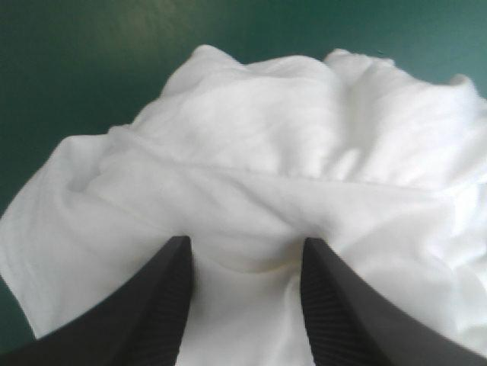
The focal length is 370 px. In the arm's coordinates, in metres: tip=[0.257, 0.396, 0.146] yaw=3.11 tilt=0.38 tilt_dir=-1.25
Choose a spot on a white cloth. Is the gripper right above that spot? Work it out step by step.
White cloth: pixel (251, 159)
Spot straight below the gripper: (247, 263)
Error right in the picture ≈ 0.002 m
Error up in the picture ≈ 0.034 m
Picture right, in the arm's axes = (cos(yaw), sin(yaw)) = (cos(3.11), sin(3.11)) = (-1.000, 0.032)
Picture up, in the arm's axes = (-sin(yaw), cos(yaw)) = (-0.032, -1.000)
Move = error right × picture right + error up × picture up = 0.002 × (-1.000, 0.032) + 0.034 × (-0.032, -1.000) = (-0.003, -0.034) m
Goal = tip + move = (0.257, 0.396) + (-0.003, -0.034) = (0.254, 0.362) m
Length of the move = √((-0.003)² + (-0.034)²) = 0.034 m
Lined up (within 0.02 m)? 0.034 ≥ 0.02, so no
